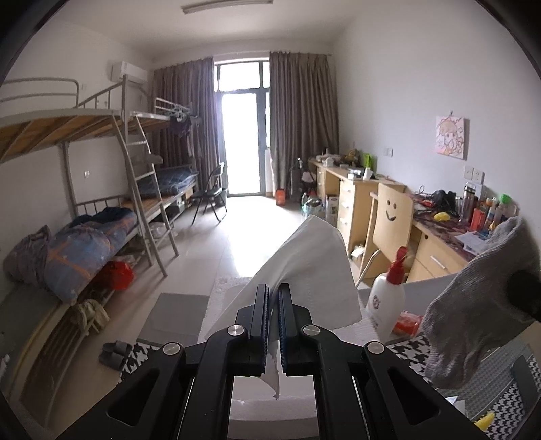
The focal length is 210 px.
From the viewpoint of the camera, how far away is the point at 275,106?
3.06m

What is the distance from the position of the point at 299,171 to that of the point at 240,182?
121.3 cm

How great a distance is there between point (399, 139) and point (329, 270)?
2.15 metres

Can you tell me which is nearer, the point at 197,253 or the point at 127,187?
the point at 197,253

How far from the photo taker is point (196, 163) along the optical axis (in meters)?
3.27

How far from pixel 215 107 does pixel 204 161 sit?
3.260ft

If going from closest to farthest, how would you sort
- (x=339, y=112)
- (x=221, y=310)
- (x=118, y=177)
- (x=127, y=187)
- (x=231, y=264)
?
(x=221, y=310) < (x=231, y=264) < (x=118, y=177) < (x=127, y=187) < (x=339, y=112)

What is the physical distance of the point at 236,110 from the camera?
3195 millimetres

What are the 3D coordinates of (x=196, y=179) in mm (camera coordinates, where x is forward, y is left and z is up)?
(3267, 1279, 951)

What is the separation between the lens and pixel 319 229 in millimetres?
138

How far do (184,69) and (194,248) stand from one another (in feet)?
10.51

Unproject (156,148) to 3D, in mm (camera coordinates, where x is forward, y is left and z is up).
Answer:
(3191, 2138, 1608)

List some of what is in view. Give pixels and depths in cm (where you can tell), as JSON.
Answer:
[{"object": "orange packet", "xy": [408, 322], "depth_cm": 32.1}, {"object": "white tissue", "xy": [307, 260], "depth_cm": 12.8}, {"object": "sock", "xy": [479, 304]}]

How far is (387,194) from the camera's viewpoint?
3.480 feet

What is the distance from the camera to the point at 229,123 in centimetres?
328.6

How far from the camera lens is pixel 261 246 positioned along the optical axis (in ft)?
7.21

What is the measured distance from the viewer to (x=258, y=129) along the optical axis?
3372mm

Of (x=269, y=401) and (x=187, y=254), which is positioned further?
(x=187, y=254)
